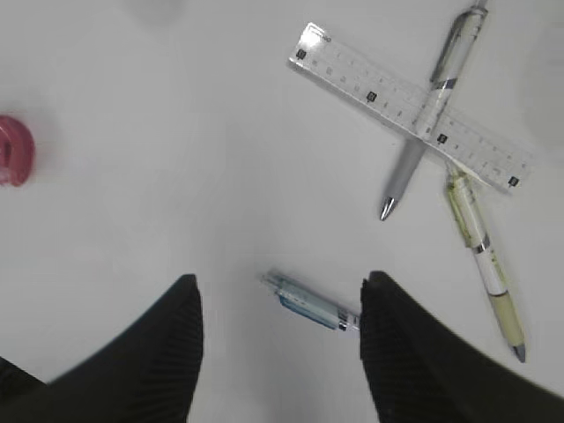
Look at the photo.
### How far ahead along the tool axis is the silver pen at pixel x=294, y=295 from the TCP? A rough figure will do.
12 centimetres from the fingertips.

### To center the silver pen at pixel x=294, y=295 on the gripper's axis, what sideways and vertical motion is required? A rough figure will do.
Go 1 centimetre to the right and 10 centimetres down.

